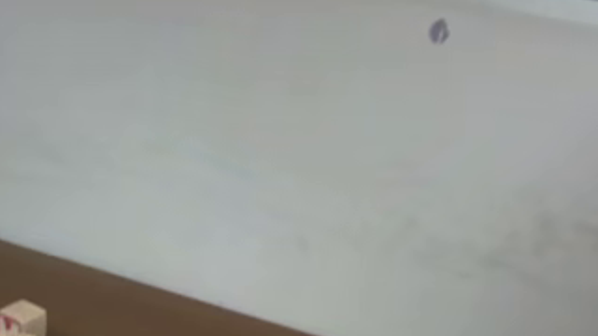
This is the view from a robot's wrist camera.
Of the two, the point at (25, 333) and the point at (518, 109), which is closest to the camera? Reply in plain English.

The closer one is the point at (25, 333).

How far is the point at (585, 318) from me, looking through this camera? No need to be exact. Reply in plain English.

0.62 m from the camera.

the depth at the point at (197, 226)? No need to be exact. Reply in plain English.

0.67 m from the camera.

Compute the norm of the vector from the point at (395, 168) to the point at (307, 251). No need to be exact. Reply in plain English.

Straight line: 0.13 m.

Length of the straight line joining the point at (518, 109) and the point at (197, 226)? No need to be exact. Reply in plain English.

Estimated: 0.35 m.

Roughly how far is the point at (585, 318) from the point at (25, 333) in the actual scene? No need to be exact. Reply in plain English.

Close to 0.54 m.

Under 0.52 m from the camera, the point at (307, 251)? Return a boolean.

false

